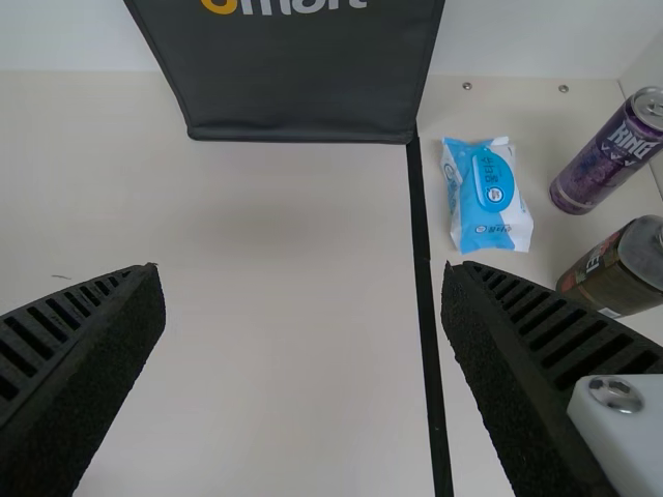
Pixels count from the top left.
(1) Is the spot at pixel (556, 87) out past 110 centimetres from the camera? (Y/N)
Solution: N
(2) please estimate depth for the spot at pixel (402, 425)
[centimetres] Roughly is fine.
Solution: 40 centimetres
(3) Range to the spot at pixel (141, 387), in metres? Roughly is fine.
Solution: 0.41 metres
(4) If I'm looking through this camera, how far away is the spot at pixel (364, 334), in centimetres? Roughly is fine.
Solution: 44 centimetres
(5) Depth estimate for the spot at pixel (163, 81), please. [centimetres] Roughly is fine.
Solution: 58 centimetres
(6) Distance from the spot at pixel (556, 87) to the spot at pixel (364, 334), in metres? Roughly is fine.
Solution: 0.47 metres
